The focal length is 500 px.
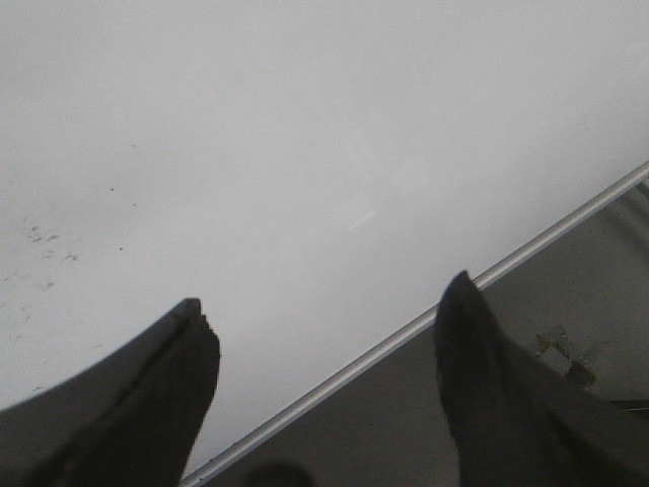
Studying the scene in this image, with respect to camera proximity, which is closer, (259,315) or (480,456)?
(480,456)

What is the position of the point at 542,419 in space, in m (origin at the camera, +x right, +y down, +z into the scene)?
(0.030, 0.027, 0.070)

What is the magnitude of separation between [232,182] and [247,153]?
22 millimetres

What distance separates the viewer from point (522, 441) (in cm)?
7.5

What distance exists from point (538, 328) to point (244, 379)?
79.7 centimetres

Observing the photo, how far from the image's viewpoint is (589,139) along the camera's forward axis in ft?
1.416

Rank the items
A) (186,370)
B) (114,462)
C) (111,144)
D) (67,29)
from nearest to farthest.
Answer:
(114,462), (186,370), (67,29), (111,144)

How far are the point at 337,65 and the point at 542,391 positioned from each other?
28.6 centimetres

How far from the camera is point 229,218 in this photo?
1.131 ft

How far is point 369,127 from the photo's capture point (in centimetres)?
35.6

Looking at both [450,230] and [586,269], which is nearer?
[450,230]

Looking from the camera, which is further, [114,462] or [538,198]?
[538,198]

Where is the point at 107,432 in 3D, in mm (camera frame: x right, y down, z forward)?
(-30, 29, 70)

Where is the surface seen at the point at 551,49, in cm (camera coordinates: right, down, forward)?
(17.1, -13.1, 38.1)

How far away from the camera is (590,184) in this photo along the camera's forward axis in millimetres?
454

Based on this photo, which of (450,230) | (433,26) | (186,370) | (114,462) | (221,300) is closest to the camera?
(114,462)

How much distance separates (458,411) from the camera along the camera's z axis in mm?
103

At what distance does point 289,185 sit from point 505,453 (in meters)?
0.283

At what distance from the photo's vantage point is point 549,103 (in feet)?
1.315

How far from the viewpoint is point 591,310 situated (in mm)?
1029

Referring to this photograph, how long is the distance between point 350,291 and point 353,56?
0.599 feet

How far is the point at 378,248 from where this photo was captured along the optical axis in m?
0.400

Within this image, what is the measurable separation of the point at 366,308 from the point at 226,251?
0.437ft
